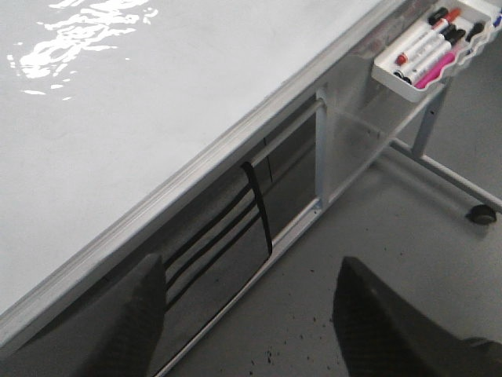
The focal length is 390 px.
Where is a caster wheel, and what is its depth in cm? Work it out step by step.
Pixel: (481, 213)
Opposite edges: (481, 204), (481, 225)
Size in the image = 225 - 204 = 21 px
True size ≈ 6.2 cm
Depth = focal length × true size / size in the image = 390 × 6.2 / 21 = 115.1 cm
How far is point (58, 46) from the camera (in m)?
0.273
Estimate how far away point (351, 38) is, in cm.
40.3
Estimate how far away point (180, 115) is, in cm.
32.8
